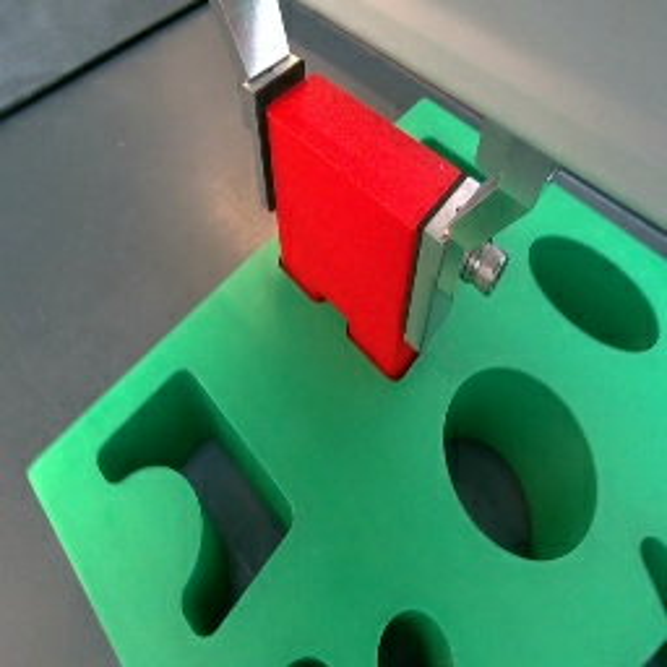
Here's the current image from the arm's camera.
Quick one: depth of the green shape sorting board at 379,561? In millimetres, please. 124 mm
